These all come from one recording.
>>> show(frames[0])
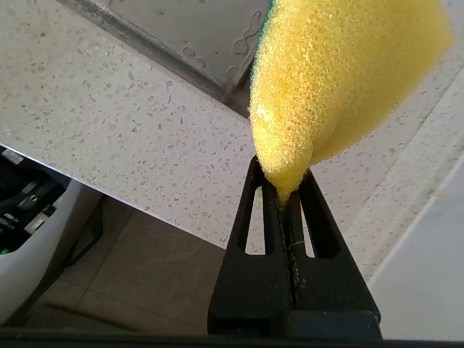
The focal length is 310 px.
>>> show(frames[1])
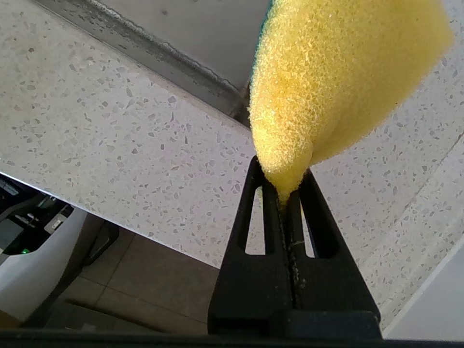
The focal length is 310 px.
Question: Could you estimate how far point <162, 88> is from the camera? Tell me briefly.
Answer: Depth: 20cm.

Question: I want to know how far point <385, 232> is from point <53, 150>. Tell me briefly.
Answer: Somewhere around 25cm.

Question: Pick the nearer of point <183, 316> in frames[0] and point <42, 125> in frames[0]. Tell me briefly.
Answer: Point <42, 125> in frames[0] is the nearer one.

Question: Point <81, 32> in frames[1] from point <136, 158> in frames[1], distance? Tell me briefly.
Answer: About 8cm.

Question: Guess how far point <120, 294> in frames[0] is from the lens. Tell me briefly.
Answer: The depth is 130cm.

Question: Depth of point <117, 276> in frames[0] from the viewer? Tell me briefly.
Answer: Point <117, 276> in frames[0] sits about 129cm away.

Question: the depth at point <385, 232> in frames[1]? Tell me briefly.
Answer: Somewhere near 25cm.

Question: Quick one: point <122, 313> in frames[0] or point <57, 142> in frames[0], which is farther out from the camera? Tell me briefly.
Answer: Point <122, 313> in frames[0] is more distant.

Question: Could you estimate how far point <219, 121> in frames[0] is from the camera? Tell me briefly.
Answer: It's roughly 24cm from the lens.

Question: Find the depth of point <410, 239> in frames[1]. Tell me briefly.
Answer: I'd estimate 23cm.

